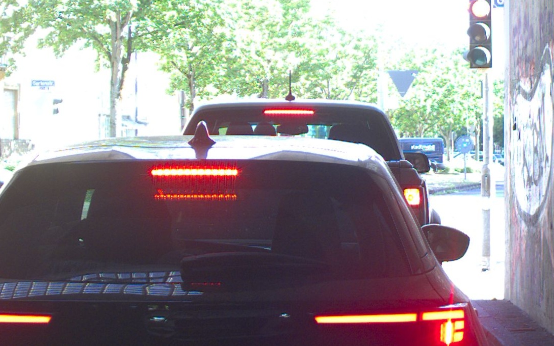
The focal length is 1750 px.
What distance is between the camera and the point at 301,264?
491cm

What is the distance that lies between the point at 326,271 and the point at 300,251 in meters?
0.10

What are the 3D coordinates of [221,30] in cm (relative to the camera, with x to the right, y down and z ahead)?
(-201, -511, 6317)

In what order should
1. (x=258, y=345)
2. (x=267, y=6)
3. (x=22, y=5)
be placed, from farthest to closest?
(x=267, y=6)
(x=22, y=5)
(x=258, y=345)

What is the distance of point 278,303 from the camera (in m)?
4.68

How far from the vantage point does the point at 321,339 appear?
4.59m

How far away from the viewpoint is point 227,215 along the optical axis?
15.9 feet

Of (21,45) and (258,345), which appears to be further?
(21,45)

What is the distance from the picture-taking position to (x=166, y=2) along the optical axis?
5718cm

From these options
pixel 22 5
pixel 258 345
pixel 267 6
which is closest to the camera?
pixel 258 345

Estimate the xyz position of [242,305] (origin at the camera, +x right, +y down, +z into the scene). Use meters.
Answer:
(-0.09, 0.35, 4.66)

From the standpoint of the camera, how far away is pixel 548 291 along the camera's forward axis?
46.5 feet

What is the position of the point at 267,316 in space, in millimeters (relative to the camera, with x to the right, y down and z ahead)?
(-26, 377, 4620)

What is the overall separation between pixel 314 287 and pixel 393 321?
0.24 m

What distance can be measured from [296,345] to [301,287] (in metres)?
0.22

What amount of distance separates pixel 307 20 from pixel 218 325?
243 ft

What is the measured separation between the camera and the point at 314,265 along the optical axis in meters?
4.95

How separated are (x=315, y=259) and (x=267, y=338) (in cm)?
42

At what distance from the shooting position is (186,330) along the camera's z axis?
15.0 feet

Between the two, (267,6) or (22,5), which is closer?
(22,5)

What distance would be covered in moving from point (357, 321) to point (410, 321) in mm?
142

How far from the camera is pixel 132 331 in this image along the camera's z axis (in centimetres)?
455
